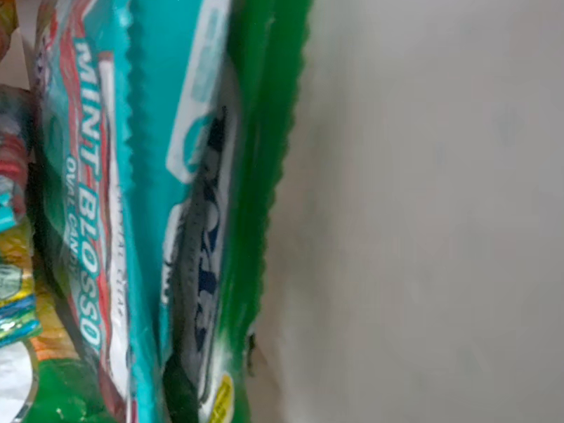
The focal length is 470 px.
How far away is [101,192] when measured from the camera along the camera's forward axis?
3.54 inches

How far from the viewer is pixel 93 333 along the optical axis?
11.1cm

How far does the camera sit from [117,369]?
0.329 ft

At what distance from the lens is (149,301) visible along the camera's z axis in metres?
0.093

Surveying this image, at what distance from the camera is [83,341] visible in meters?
0.120

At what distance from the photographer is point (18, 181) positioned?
0.390 feet

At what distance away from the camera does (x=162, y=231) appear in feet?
0.293

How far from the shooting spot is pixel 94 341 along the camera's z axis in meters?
0.111
